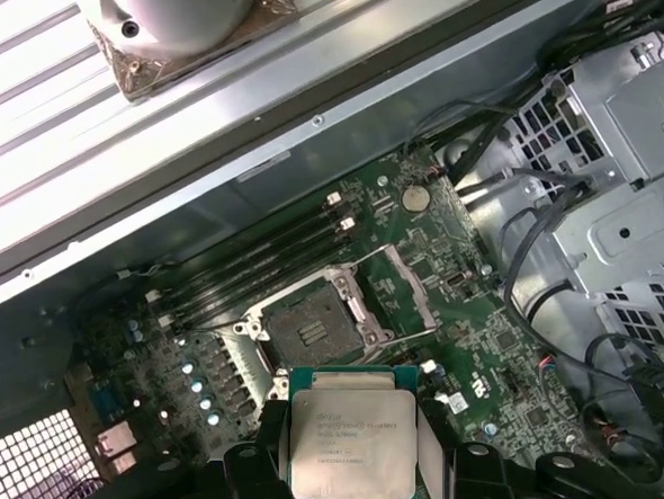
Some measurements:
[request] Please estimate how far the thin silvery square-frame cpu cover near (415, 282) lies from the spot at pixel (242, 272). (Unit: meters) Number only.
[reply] 0.128
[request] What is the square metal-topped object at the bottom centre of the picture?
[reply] It is a computer processor (CPU).
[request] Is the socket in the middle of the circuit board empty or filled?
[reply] The socket is empty.
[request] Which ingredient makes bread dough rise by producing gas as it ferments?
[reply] Yeast
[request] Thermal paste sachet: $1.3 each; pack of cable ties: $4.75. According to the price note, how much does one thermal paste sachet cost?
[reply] $1.3
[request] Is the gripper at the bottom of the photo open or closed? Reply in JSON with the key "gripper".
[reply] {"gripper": "closed"}
